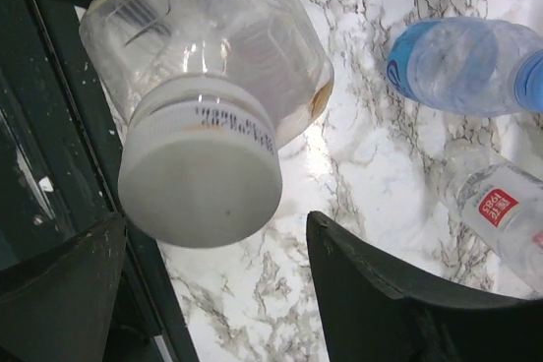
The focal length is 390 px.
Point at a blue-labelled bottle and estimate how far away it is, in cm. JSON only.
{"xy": [450, 68], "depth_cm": 23.4}
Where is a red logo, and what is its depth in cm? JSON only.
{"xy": [496, 205], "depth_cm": 28.8}
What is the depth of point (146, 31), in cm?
12.1
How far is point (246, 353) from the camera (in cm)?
49.4
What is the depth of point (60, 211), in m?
0.403
